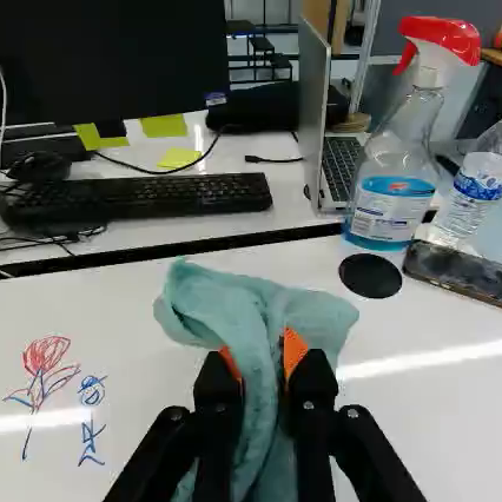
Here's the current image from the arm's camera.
[request] How distant is the phone at column 467, row 276 from the keyboard at column 139, row 198? (Unit: centimeters) Just the number.
[reply] 52.9
[request] Which is the more distant of the phone at column 467, row 276 and the keyboard at column 139, row 198?
[reply] keyboard
[request] Longest side of the keyboard at column 139, row 198 — how long? (Unit: centimeters) Just the number.
[reply] 43.9
[request] Let's figure out how wide the black disc at column 370, row 276 is. (Unit: centimeters) Just the number.
[reply] 9.0
[request] I need the actual distance from the spray bottle at column 392, row 177 to the black disc at column 370, row 276, not the on-screen one. (Unit: centimeters) Just the number.
[reply] 13.5
[request] How far from the camera would you say the spray bottle at column 392, row 177 is? (Unit: centimeters) Just the number.
[reply] 36.0
